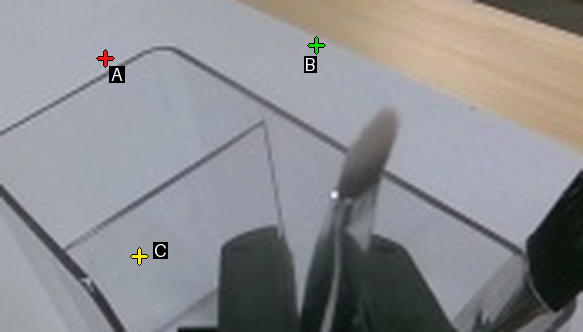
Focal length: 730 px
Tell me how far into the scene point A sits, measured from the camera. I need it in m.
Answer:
0.391
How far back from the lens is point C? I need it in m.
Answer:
0.169
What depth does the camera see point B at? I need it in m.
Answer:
0.375
